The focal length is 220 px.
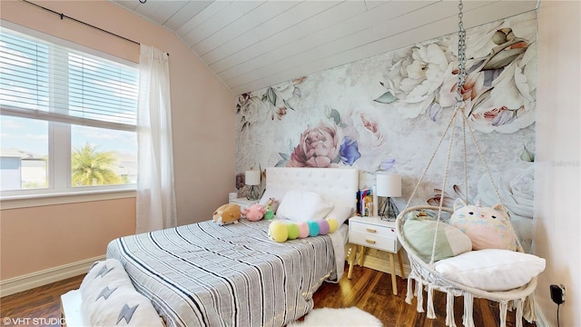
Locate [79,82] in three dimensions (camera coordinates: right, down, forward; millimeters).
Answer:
(-2292, -882, 2387)

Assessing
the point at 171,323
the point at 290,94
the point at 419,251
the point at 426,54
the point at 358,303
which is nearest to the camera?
the point at 171,323

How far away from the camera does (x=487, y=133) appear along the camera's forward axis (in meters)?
2.00

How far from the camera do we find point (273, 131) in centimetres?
351

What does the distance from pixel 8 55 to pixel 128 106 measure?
37.9 inches

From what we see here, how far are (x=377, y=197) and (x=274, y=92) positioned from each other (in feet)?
7.17

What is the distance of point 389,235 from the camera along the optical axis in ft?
6.80

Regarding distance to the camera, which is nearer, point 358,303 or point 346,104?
point 358,303

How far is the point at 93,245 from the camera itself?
8.07 feet

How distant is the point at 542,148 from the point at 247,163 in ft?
11.4

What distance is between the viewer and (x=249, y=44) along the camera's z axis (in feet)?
9.53

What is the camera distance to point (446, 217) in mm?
2188

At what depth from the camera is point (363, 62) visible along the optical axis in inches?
103

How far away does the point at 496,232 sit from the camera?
58.6 inches

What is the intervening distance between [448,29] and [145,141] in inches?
139

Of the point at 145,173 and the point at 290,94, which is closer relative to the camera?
the point at 145,173

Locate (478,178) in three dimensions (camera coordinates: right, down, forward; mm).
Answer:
(1741, 138, 2031)

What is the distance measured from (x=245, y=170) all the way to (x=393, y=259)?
8.66 feet

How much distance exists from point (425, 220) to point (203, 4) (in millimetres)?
3231

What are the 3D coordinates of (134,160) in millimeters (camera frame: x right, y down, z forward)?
(-2009, -41, 2836)

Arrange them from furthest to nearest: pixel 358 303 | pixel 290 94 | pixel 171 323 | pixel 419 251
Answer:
pixel 290 94, pixel 358 303, pixel 419 251, pixel 171 323

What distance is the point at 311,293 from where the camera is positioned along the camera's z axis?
186 cm
